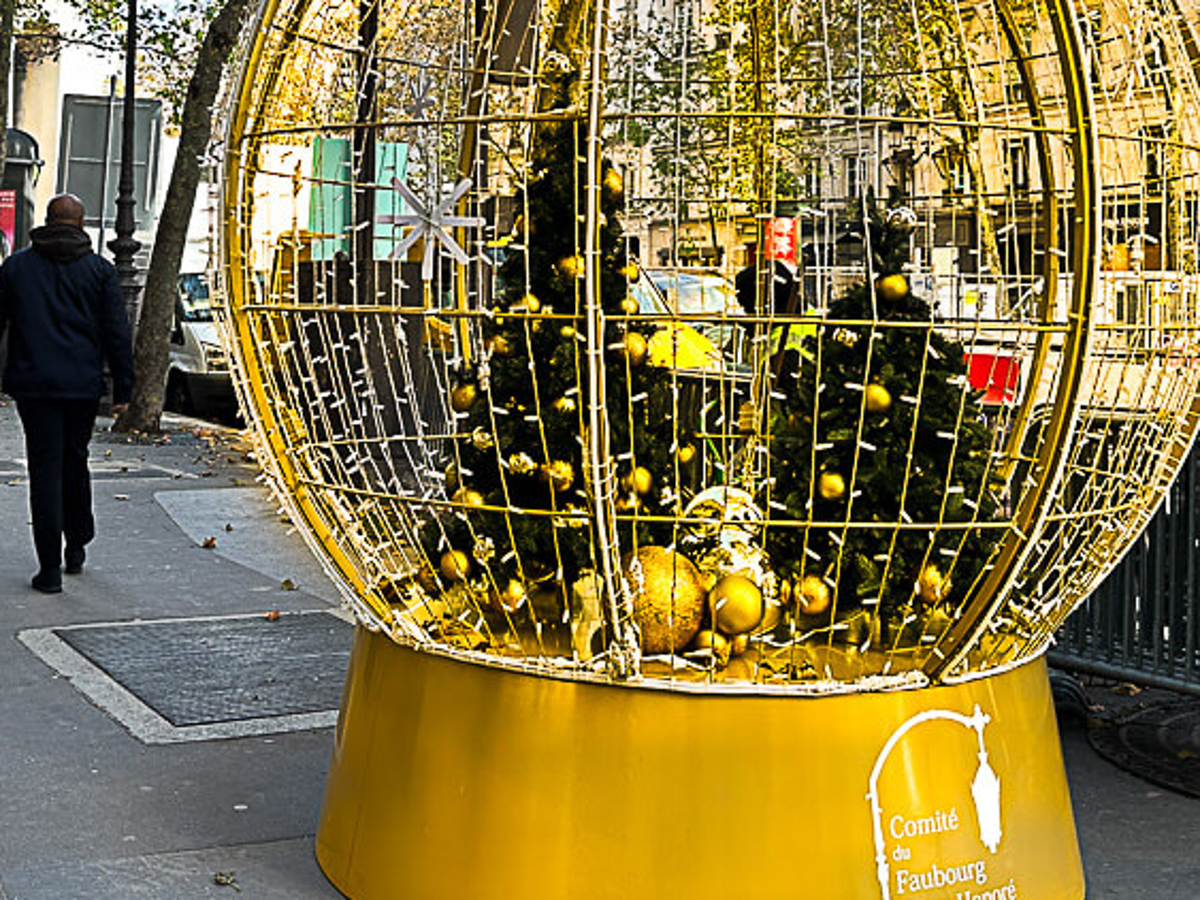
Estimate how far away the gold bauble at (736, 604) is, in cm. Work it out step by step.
Edges: (732, 573), (732, 636)
True size ≈ 16.1 cm
Size in the image = 636 - 573 = 63 px
Focal length ≈ 1780 px
Distance from the camera = focal length · true size / size in the image = 1780 · 16.1 / 63 = 454.9 cm
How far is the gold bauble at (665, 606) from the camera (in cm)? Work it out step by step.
Edges: (665, 547), (665, 654)
True size ≈ 27.3 cm
Size in the image = 654 - 547 = 107 px
Distance from the camera = focal length · true size / size in the image = 1780 · 27.3 / 107 = 454.1 cm
